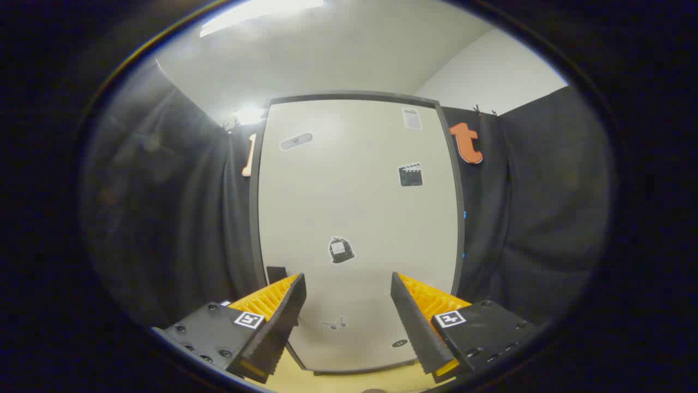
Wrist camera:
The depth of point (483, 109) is 0.722 m.
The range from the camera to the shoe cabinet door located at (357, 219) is 0.244 m.
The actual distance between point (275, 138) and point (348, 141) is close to 0.116 m.
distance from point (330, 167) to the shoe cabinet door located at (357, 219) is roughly 0.091 m
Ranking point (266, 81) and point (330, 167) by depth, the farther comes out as point (266, 81).
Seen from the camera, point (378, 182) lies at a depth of 0.251 m.
